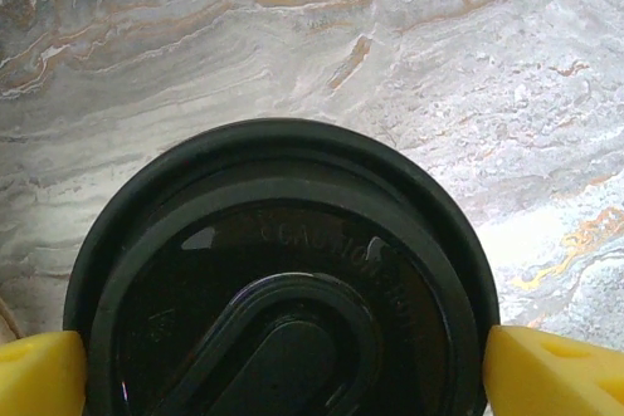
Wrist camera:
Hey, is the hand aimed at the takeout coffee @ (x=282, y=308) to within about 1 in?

Yes

